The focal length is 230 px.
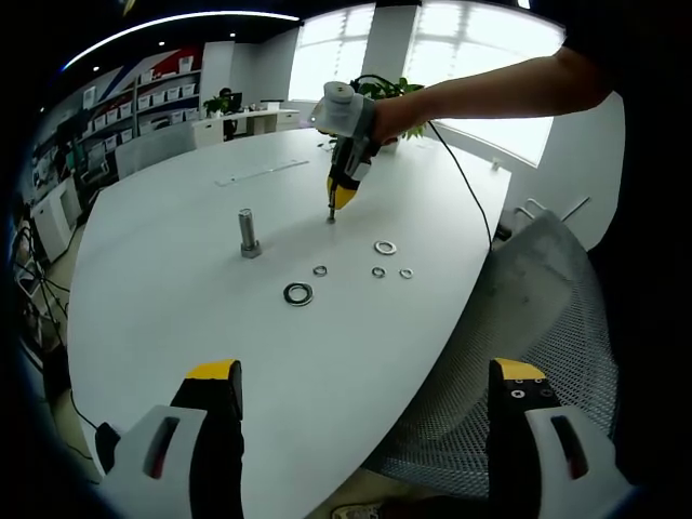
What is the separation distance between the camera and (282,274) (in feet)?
0.932

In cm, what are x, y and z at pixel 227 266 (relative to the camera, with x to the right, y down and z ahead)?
(-17.9, 0.3, 27.7)

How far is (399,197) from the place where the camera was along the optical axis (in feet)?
1.744

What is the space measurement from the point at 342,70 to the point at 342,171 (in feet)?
11.304

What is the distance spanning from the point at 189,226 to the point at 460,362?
47.5 centimetres

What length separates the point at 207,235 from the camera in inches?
12.68

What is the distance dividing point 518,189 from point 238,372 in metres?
2.665

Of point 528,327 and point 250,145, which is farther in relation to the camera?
point 250,145

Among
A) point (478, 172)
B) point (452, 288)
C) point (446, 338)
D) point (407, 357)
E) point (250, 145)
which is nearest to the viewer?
point (407, 357)

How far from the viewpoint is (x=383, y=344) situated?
22.9 cm

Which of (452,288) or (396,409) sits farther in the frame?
(452,288)

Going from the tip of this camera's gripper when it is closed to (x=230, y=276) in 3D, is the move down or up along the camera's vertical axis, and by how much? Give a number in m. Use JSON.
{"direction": "up", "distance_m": 0.043}

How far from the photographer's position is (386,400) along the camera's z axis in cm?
18.2

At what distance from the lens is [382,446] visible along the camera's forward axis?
0.150 m

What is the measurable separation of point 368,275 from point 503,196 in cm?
82.7

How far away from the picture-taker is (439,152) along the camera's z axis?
1245 mm

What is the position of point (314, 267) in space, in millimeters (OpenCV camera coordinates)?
(-59, 4, 302)

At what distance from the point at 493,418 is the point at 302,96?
169.30 inches

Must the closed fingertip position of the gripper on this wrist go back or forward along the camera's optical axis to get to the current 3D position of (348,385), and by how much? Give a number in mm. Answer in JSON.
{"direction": "forward", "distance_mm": 74}

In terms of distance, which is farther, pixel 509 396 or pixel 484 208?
pixel 484 208

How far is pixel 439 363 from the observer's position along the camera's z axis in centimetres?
22.3

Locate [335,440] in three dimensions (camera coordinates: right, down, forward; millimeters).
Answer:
(-19, 145, 147)

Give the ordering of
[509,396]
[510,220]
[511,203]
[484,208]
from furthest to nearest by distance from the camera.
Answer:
[511,203] → [510,220] → [484,208] → [509,396]

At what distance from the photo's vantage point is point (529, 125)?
1.545m

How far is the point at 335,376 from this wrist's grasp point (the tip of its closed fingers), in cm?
9.4

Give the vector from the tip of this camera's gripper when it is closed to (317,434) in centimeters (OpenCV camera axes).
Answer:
(-3.8, 8.2, 3.4)

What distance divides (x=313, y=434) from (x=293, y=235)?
284mm
